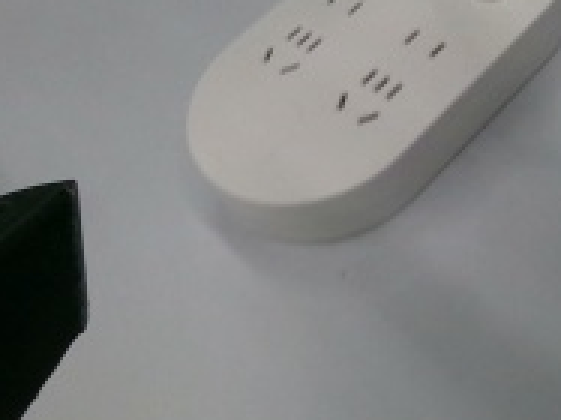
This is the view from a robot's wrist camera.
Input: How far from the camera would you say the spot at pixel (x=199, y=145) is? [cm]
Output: Roughly 24.9 centimetres.
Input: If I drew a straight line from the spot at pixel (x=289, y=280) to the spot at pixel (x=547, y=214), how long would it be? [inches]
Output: Roughly 3.7 inches.
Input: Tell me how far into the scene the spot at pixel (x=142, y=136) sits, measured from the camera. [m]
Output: Roughly 0.306 metres.
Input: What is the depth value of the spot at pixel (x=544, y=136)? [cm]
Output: Roughly 23.7 centimetres.
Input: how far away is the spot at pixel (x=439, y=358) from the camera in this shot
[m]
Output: Roughly 0.211 metres.
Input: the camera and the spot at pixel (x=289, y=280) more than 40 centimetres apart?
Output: No.
